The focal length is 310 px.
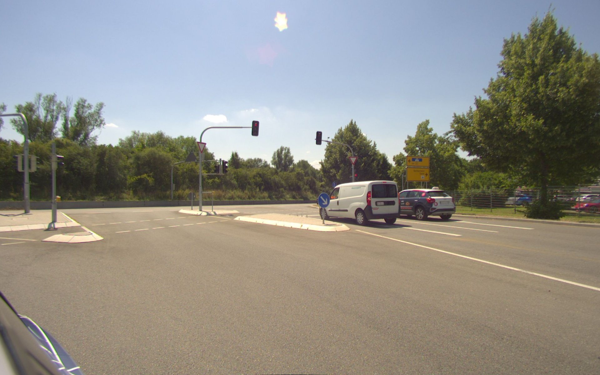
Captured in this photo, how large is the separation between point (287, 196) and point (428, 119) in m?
45.0

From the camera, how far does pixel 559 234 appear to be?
9.17 metres

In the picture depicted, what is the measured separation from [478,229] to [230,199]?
151 ft

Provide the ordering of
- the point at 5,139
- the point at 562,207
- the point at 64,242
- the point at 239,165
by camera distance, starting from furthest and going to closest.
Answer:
the point at 239,165 → the point at 5,139 → the point at 562,207 → the point at 64,242

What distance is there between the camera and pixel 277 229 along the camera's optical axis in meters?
11.7

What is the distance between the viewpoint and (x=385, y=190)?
43.0 ft

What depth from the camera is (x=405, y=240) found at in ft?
29.0

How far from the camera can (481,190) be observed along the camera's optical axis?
3279 cm

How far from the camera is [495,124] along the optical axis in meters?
15.2

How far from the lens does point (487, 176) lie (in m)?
34.3

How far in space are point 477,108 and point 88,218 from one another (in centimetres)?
2068

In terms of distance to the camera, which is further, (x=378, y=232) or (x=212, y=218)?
(x=212, y=218)

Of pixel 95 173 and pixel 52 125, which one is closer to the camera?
pixel 95 173

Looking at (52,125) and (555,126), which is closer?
(555,126)

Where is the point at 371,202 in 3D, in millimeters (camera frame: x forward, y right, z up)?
(12568, 3053, -651)

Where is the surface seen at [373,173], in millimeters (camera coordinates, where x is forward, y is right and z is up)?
(41977, 10560, 1690)

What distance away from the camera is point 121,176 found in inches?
1612

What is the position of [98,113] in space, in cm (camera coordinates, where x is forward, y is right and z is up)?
(4729, -2982, 1068)

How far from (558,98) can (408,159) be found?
41.7ft

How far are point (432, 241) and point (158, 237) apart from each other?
810 cm

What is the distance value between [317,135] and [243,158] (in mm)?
42795

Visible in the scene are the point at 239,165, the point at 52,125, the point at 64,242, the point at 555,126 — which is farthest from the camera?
the point at 239,165

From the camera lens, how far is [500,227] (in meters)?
11.4
